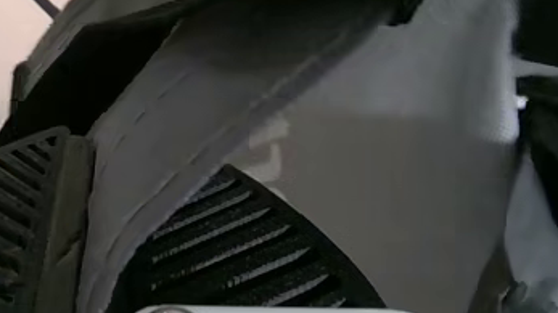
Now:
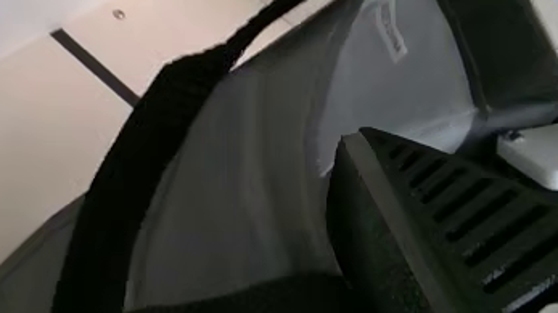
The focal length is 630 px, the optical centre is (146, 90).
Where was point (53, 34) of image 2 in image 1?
out of view
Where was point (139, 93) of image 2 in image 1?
[55, 4]
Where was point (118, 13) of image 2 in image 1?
out of view
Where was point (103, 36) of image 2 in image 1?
out of view
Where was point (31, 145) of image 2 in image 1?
out of view
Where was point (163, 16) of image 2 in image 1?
out of view
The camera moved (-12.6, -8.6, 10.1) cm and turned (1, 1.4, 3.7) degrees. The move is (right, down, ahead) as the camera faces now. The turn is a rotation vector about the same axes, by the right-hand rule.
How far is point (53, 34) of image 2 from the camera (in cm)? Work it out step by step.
In image 1: out of view, so can't triangulate
Depth by eye ~ 65.5 cm
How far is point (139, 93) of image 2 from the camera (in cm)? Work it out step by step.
In image 1: (55, 4)
Lens distortion: small
Without the rotation = (55, 4) rotated by (-1, -1.4, -3.7) degrees = (34, 21)
Parallax in x = 34 - 139 = -105 px
Pixels from centre = 34 - 146 = -112 px
Depth = (focal length * move right - pixels from centre * move ahead) / parallax = (630 * (-12.6) - (-112) * 10.1) / (-105) = (-7938 - (-1131.2)) / (-105) = -6806.8 / (-105) = 64.8 cm
